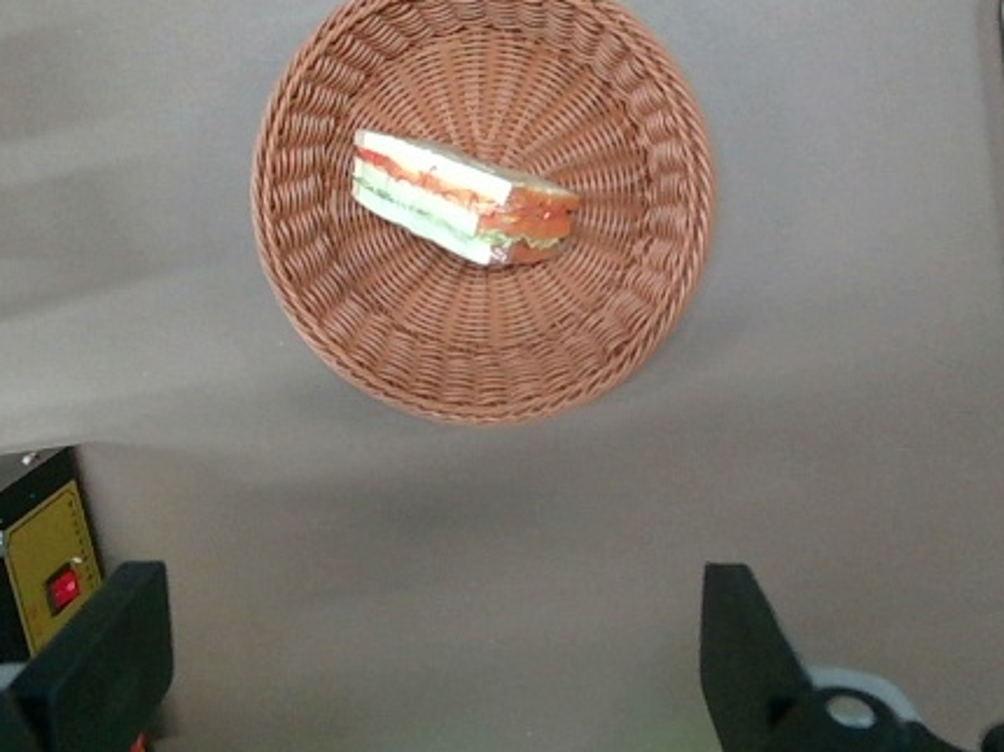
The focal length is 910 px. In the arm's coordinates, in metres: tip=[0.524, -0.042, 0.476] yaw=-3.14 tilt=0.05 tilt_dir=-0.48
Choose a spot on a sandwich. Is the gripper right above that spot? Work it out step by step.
Sandwich: pixel (496, 216)
Going straight down, the gripper lands at: (522, 268)
Error right in the picture ≈ -0.010 m
Error up in the picture ≈ 0.044 m
Picture right, in the arm's axes = (cos(yaw), sin(yaw)) = (cos(-3.14), sin(-3.14)) = (-1.000, -0.002)
Picture up, in the arm's axes = (-sin(yaw), cos(yaw)) = (0.002, -1.000)
Move = error right × picture right + error up × picture up = -0.010 × (-1.000, -0.002) + 0.044 × (0.002, -1.000) = (0.010, -0.044) m
Goal = tip + move = (0.524, -0.042) + (0.010, -0.044) = (0.534, -0.086) m
Length of the move = √(0.010² + (-0.044)²) = 0.045 m
Lined up (within 0.02 m)? 0.045 ≥ 0.02, so no
